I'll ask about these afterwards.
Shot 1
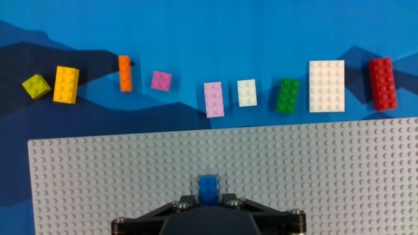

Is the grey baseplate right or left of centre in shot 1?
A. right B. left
A
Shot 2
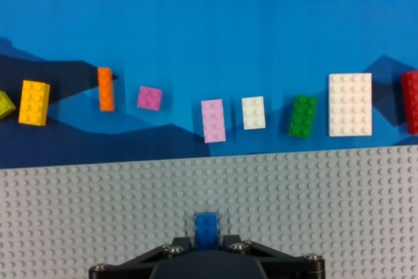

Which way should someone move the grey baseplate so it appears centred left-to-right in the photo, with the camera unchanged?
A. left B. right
A
